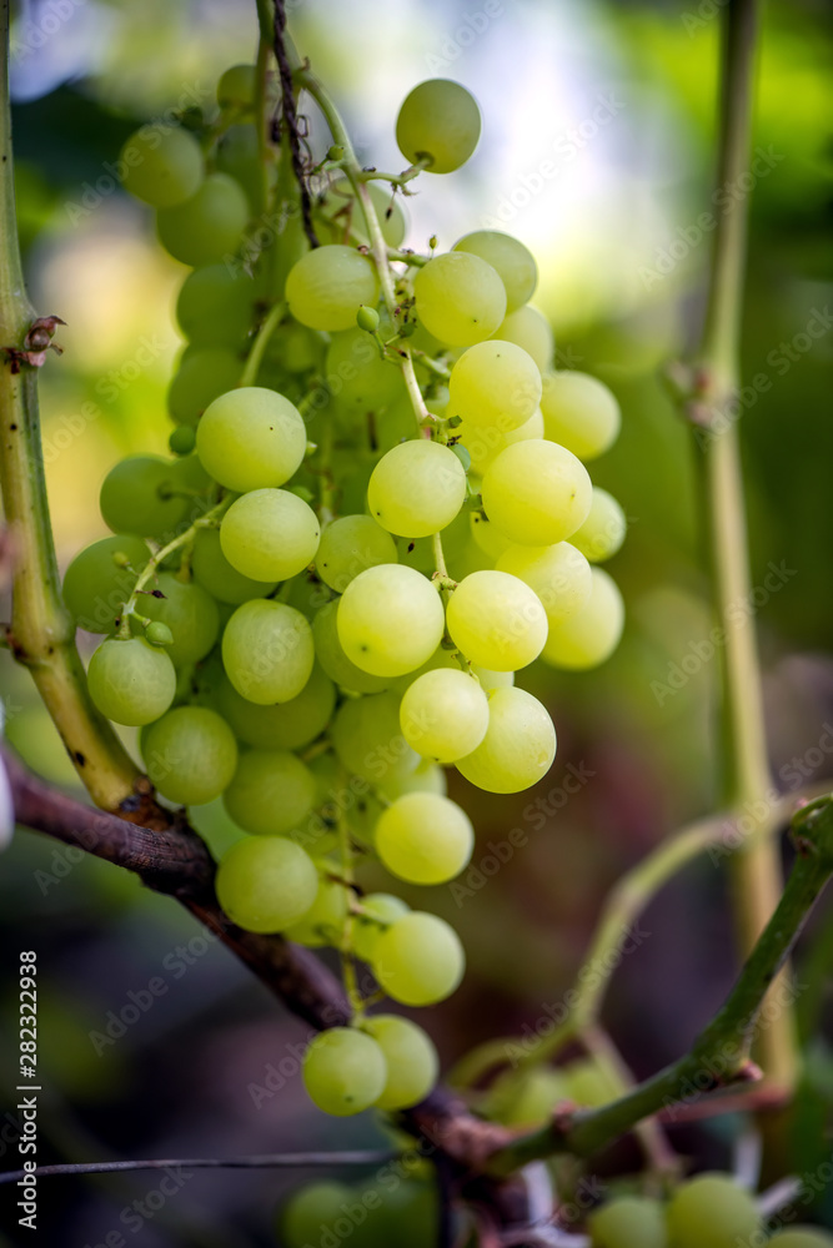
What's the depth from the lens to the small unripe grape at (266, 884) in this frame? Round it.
Approx. 20 centimeters.
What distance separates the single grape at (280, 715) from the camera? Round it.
Approx. 20 centimeters.
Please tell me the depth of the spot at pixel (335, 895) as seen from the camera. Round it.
Approx. 22 centimeters.
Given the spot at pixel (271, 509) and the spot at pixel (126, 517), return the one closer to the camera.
The spot at pixel (271, 509).
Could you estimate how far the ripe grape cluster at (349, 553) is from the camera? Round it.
Approx. 19 centimeters.
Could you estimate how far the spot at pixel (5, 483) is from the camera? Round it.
Approx. 19 centimeters.
